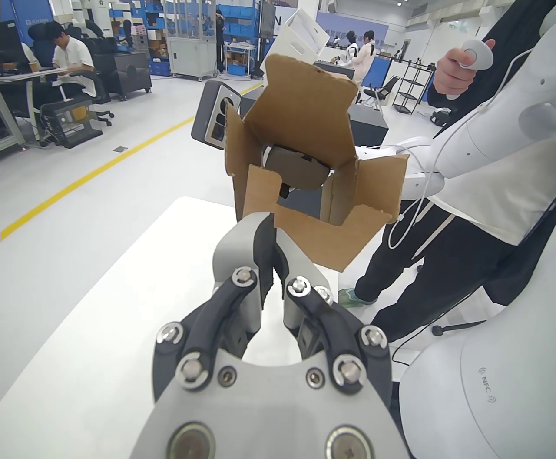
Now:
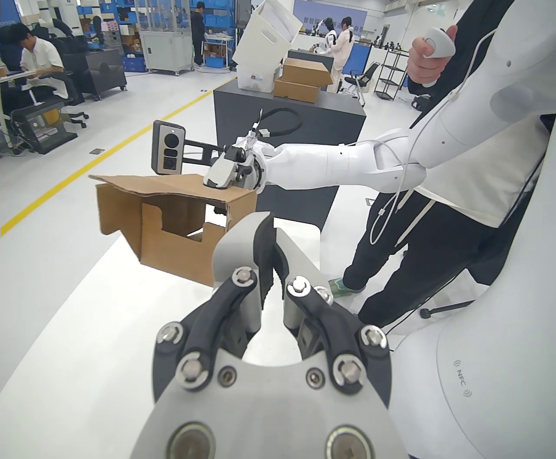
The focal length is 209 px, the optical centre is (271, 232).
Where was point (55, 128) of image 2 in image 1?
[82, 124]
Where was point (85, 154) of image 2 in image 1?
[109, 151]
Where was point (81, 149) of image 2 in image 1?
[106, 146]
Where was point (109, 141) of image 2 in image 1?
[132, 140]
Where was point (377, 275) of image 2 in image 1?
[390, 288]
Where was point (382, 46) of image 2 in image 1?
[402, 60]
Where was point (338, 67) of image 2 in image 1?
[357, 79]
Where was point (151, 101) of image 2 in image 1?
[174, 104]
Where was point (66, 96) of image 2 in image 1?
[94, 95]
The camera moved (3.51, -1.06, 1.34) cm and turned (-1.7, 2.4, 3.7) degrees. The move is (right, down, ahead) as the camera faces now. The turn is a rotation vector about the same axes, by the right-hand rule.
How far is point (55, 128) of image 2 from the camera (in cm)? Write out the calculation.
In image 1: (82, 124)
Lens distortion: too large to triangulate
Estimated depth ~ 213.7 cm
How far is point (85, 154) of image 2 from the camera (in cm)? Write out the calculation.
In image 1: (109, 151)
Lens distortion: too large to triangulate
Estimated depth ~ 208.6 cm
